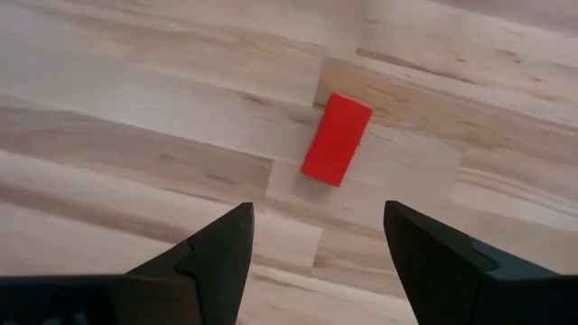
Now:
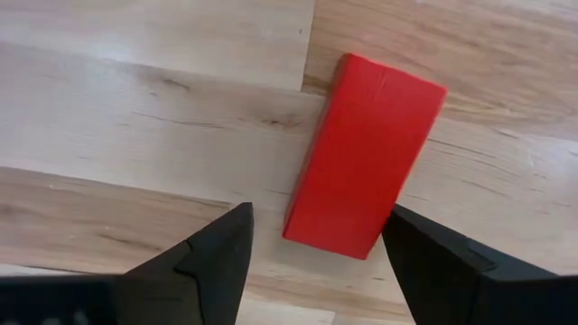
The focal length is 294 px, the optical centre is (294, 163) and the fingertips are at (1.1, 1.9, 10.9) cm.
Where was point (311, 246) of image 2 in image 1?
[314, 177]
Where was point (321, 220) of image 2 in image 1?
[318, 166]
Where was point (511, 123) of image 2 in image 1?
[407, 128]
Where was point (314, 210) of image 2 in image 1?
[315, 161]
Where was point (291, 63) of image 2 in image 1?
[308, 95]
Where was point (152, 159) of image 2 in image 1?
[241, 135]
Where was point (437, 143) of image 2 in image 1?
[375, 136]
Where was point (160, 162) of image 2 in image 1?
[245, 137]
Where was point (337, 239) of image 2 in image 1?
[326, 177]
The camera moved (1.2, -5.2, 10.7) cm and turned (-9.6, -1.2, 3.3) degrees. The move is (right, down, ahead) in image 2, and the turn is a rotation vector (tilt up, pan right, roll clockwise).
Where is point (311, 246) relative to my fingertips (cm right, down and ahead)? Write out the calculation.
Match in image 1: (314, 177)
Lens distortion: small
Without the rotation = (314, 177) rotated by (9.6, 1.2, -3.3) degrees = (320, 126)
Shift in y = 126 - 246 = -120 px
Pixels from centre = 126 - 163 = -37 px
Depth = (focal length × move down - pixels from centre × move ahead) / shift = (294 × (-5.2) - (-37) × 10.7) / (-120) = (-1528.8 - (-395.9)) / (-120) = -1132.9 / (-120) = 9.4 cm
Right of the camera = (x - centre x) × depth / focal length = (311 - 294) × 9.4 / 294 = 0.5 cm
Down from the camera = (y - centre y) × depth / focal length = (246 - 163) × 9.4 / 294 = 2.7 cm
Offset = (right, down, depth) - fingertips = (0.5, 2.7, 9.4) - (1.1, 1.9, 10.9) = (-0.6, 0.8, -1.5) cm
Between the fingers? yes
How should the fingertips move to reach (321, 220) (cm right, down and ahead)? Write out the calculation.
Match in image 1: (318, 166)
Lens distortion: small
Without the rotation = (318, 166) rotated by (9.6, 1.2, -3.3) degrees = (323, 115)
Shift in y = 115 - 220 = -105 px
Pixels from centre = 115 - 163 = -48 px
Depth = (focal length × move down - pixels from centre × move ahead) / shift = (294 × (-5.2) - (-48) × 10.7) / (-105) = (-1528.8 - (-513.6)) / (-105) = -1015.2 / (-105) = 9.7 cm
Right of the camera = (x - centre x) × depth / focal length = (321 - 294) × 9.7 / 294 = 0.9 cm
Down from the camera = (y - centre y) × depth / focal length = (220 - 163) × 9.7 / 294 = 1.9 cm
Offset = (right, down, depth) - fingertips = (0.9, 1.9, 9.7) - (1.1, 1.9, 10.9) = (-0.2, 0.0, -1.2) cm
Between the fingers? yes
